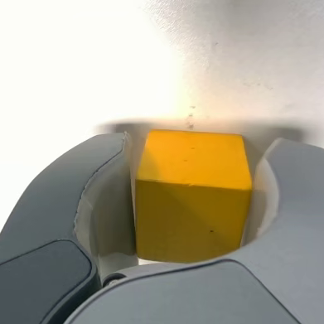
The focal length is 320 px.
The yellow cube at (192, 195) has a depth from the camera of 11.3cm.
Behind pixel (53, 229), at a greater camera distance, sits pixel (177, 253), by 4.9cm.
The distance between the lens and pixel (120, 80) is 13.5cm.
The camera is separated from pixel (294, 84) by 13.1cm.
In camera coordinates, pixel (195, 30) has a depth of 12.3cm.
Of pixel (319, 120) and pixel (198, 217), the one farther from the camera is pixel (319, 120).
